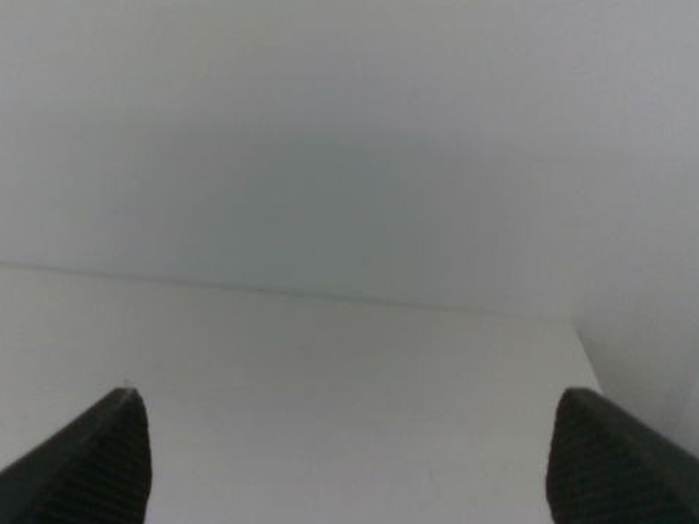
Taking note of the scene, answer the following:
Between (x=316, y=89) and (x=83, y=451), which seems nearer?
(x=83, y=451)

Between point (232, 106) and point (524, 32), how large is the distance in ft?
0.850

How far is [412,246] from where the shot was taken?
2.149ft

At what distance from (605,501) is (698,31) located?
1.801 ft

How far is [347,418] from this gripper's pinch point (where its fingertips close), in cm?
40.7

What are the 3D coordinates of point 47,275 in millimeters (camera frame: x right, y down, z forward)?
(-310, 14, 663)

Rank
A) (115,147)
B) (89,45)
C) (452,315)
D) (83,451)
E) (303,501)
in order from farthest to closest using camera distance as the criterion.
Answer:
1. (452,315)
2. (115,147)
3. (89,45)
4. (303,501)
5. (83,451)

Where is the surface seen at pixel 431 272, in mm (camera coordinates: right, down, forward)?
(83, 11, 668)

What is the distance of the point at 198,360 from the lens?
0.563m

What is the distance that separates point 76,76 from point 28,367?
264 millimetres

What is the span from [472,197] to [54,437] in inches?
22.18

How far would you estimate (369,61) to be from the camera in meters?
0.570

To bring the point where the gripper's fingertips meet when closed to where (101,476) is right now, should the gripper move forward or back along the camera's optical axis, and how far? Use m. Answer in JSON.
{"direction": "back", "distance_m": 0.025}

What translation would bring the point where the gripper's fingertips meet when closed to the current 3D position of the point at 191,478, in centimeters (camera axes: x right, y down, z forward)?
(-10.8, 11.5, 32.4)

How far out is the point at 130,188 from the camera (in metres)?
0.644

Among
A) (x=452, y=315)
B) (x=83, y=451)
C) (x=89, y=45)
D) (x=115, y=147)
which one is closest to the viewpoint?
(x=83, y=451)

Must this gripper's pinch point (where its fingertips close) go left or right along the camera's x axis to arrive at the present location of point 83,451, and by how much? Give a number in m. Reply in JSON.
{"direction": "left", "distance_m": 0.038}

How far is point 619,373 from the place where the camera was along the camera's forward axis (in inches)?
27.98

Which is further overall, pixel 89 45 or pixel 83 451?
pixel 89 45

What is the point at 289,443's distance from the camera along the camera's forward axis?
0.486 meters

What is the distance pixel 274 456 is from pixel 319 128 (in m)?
0.293

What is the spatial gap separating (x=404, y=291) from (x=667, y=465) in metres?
0.590

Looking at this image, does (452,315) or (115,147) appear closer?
(115,147)

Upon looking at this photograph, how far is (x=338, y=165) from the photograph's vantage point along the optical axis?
61.8cm

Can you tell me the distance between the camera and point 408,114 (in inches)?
23.24

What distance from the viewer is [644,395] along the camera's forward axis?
28.39 inches

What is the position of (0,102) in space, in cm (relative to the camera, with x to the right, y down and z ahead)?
(-32.9, -15.1, 60.9)
